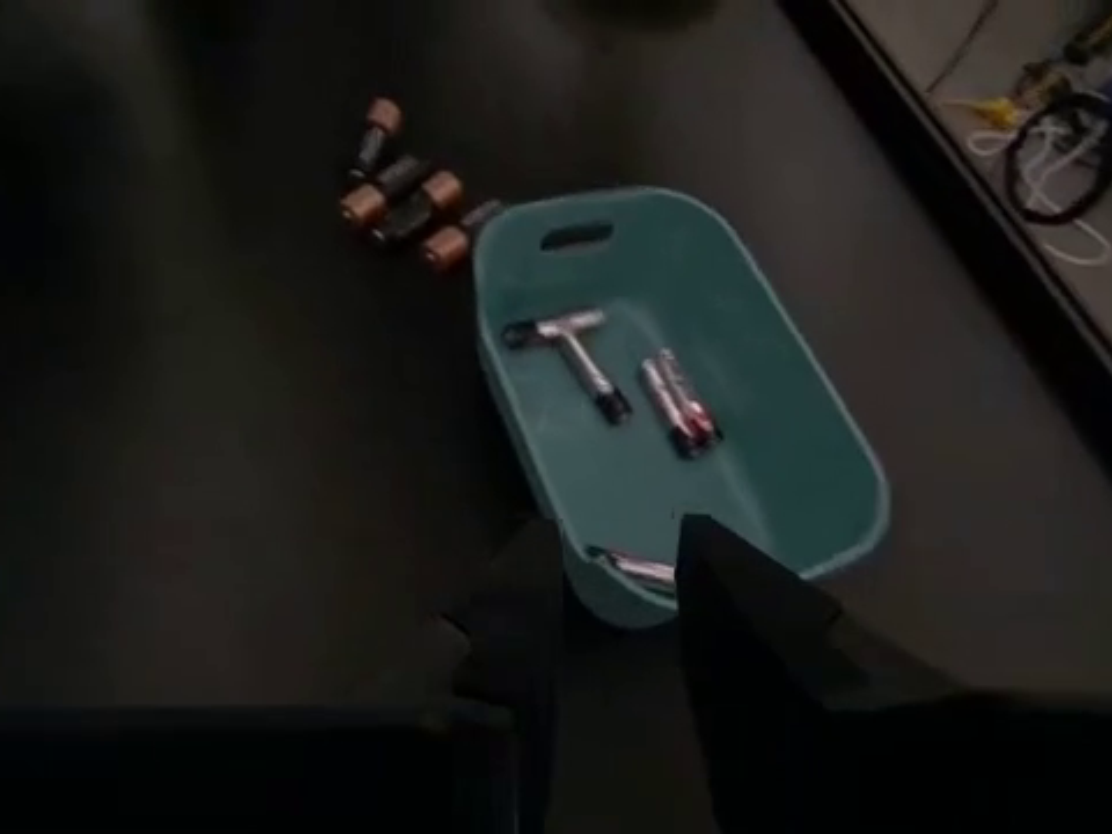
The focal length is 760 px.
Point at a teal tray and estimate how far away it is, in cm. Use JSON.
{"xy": [631, 253], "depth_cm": 31.0}
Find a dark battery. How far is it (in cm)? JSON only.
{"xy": [364, 205], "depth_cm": 32.5}
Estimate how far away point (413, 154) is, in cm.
35.8
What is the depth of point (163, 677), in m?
0.230
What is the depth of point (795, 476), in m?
0.276
